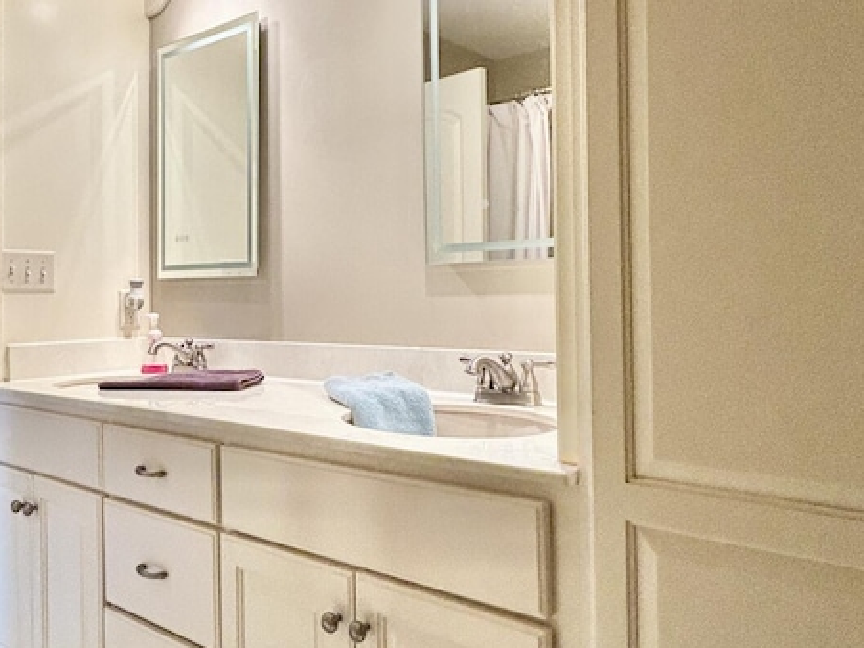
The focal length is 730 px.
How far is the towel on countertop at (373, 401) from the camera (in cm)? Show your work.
Opposite edges: (326, 396), (433, 409)
Actual span ~ 22.5 cm
Apparent span = sqrt((433 - 326)**2 + (409 - 396)**2) = 108 px
Depth = focal length * actual span / apparent span = 730 * 22.5 / 108 = 152.1 cm
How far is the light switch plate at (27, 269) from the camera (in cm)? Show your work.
Opposite edges: (0, 272), (54, 272)
Actual span ~ 16.5 cm
Apparent span = 54 - 0 = 54 px
Depth = focal length * actual span / apparent span = 730 * 16.5 / 54 = 223.1 cm
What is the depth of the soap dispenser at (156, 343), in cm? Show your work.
Opposite edges: (154, 312), (154, 374)
Actual span ~ 19.8 cm
Apparent span = 374 - 312 = 62 px
Depth = focal length * actual span / apparent span = 730 * 19.8 / 62 = 233.1 cm
